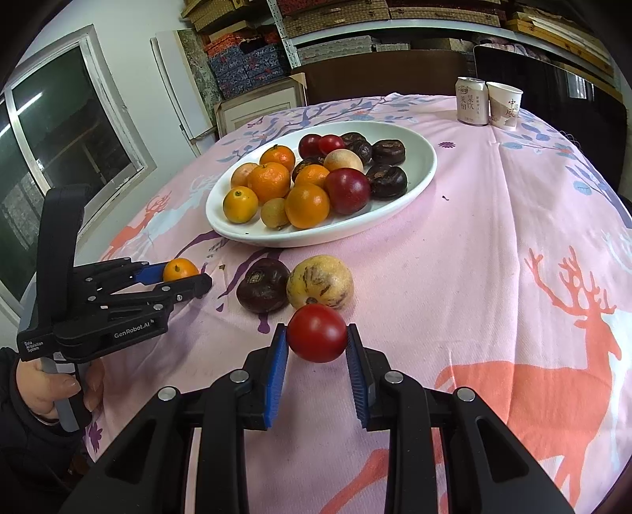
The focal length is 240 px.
1. If I add a logo on one half, which half makes it overlap the part of the white plate near (x=420, y=165), right or left?
right
2. Does the left half of the photo contain more or less of the white plate near (x=420, y=165) than the right half?
less
